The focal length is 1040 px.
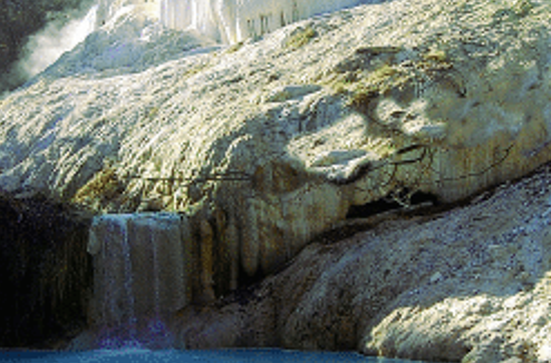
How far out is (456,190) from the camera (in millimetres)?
12471

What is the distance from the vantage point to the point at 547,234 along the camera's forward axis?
10844 mm

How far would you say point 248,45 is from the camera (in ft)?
57.0

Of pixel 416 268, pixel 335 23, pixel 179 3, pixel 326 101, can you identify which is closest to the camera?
pixel 416 268

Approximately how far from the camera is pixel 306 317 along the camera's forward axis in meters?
11.7

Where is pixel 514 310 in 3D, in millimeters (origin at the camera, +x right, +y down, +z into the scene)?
(2215, 1201, 9771)

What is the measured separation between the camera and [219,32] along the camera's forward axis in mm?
19336

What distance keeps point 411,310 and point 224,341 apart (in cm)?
262

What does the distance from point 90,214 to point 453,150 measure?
4646 millimetres

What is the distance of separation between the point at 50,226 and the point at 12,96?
7.71 m

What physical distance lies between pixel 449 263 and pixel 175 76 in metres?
7.45

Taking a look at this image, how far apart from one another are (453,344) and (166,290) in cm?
436

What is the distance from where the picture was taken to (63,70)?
20.9m

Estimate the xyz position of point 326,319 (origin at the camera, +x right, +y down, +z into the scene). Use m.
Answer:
(0.56, 1.52, 11.52)

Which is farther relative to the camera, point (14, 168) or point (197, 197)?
point (14, 168)

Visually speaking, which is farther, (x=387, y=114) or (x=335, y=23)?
(x=335, y=23)

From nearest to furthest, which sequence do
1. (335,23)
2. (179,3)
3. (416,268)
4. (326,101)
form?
(416,268), (326,101), (335,23), (179,3)

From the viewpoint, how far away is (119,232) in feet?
42.1

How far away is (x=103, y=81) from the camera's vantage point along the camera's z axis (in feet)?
61.4

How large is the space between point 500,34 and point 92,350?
6.60 meters

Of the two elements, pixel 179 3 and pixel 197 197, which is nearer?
pixel 197 197

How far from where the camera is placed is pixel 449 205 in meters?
12.4

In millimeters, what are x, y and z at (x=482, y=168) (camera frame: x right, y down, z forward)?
(2475, -162, 12517)
